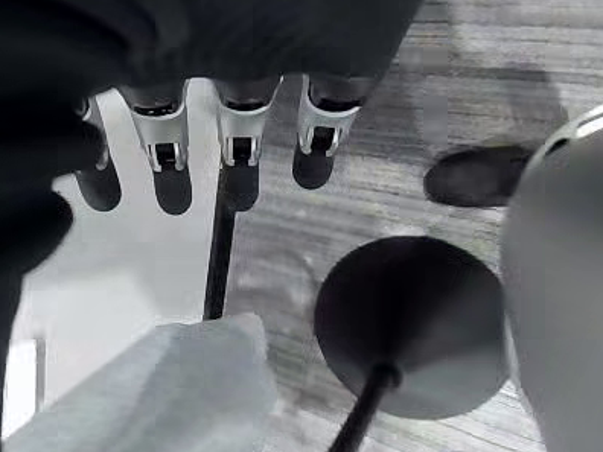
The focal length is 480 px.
Camera-to-spot at pixel (160, 157) range in metres?
Answer: 0.182
Camera-to-spot at pixel (393, 259) range in metres?
Answer: 0.662
Camera-to-spot at pixel (386, 449) range in metres?
Answer: 0.724
Camera-to-spot at pixel (446, 90) range in metres?
Answer: 0.618
Camera-to-spot at pixel (555, 305) range in metres?
Answer: 0.126
Camera-to-spot at pixel (198, 34) range in metres?
Answer: 0.072
Measure how far the spot at pixel (555, 305) and the spot at pixel (198, 34) are from each other. Answer in metres.
Answer: 0.105
Find the depth of the spot at pixel (440, 60). Answer in metres.
Answer: 0.612
